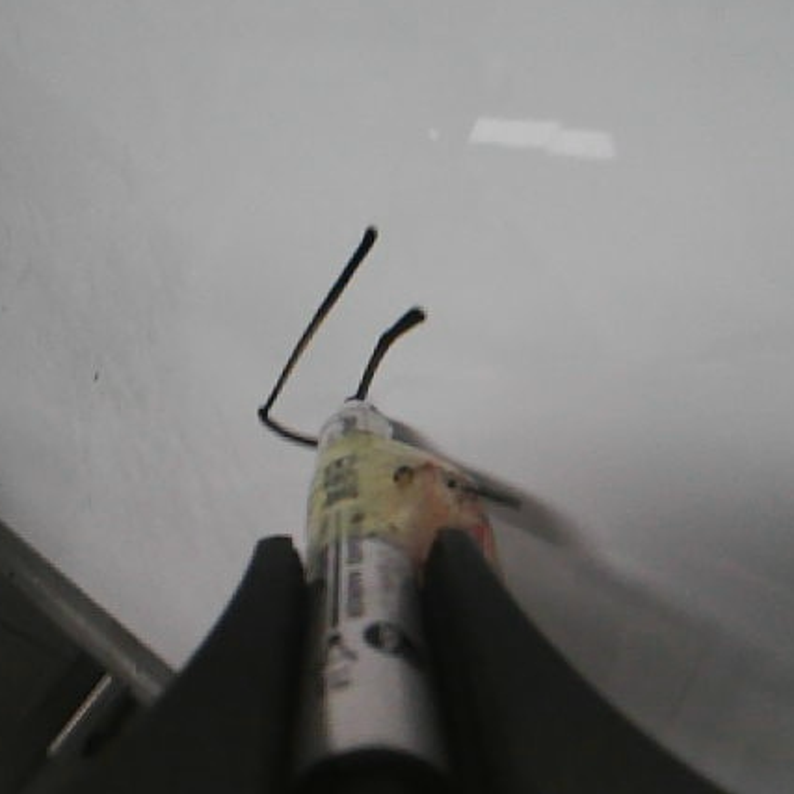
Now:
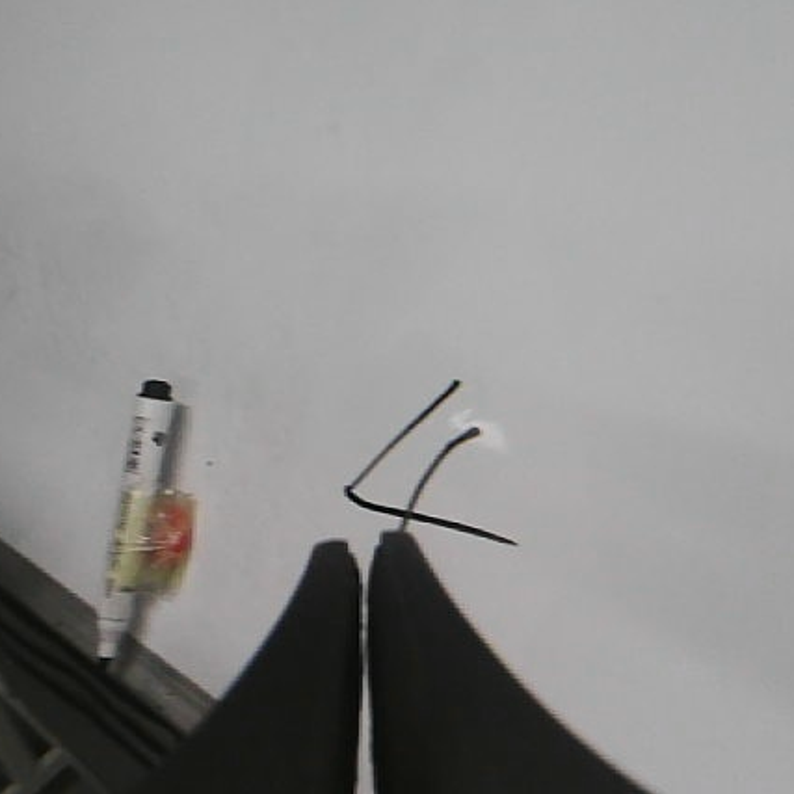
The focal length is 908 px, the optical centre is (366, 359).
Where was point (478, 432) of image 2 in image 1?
[421, 316]
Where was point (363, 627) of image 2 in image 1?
on the gripper
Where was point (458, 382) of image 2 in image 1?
[372, 231]
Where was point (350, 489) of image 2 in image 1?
[266, 413]
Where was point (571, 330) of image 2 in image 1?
[545, 103]
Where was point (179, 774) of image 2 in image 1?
on the gripper
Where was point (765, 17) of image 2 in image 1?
out of view
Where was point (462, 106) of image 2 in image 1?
out of view
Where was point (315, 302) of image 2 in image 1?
[158, 119]
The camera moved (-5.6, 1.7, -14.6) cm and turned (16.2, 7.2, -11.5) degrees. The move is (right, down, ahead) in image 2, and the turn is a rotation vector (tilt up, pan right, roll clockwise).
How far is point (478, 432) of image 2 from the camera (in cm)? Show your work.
In image 1: (421, 316)
Lens distortion: small
With the camera's turn undone = (421, 316) rotated by (-16.2, -7.2, 11.5) degrees = (288, 576)
Shift in x = 288 - 478 = -190 px
Pixels from centre = 288 - 366 = -78 px
Depth = (focal length × move right - pixels from centre × move ahead) / shift = (908 × (-5.6) - (-78) × (-14.6)) / (-190) = (-5084.8 - 1138.8) / (-190) = -6223.6 / (-190) = 32.8 cm
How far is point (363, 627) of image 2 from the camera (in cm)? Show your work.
In image 1: it moves with the camera, so can't triangulate
Depth by eye ≈ 9.3 cm
